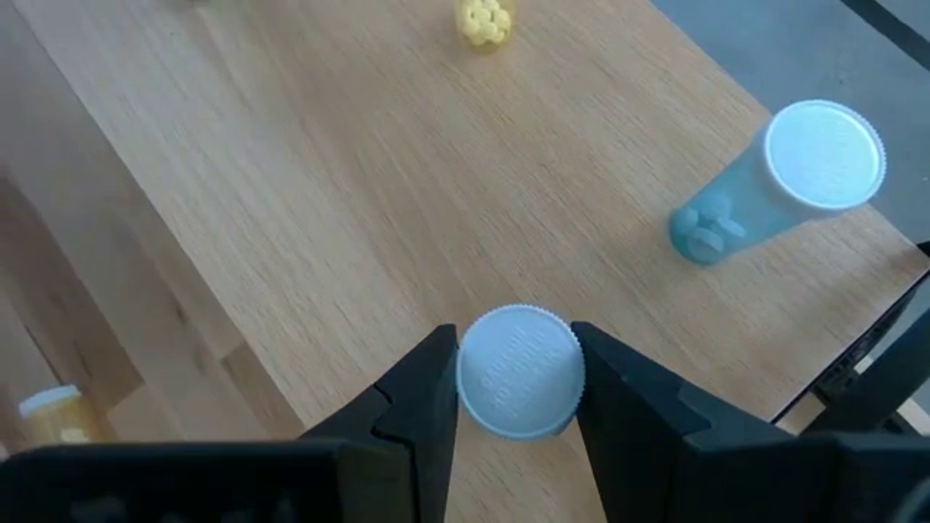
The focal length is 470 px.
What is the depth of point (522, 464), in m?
0.147
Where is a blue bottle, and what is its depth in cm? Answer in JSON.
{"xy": [519, 372], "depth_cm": 9.3}
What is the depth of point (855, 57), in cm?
110.0
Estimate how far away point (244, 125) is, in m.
0.175
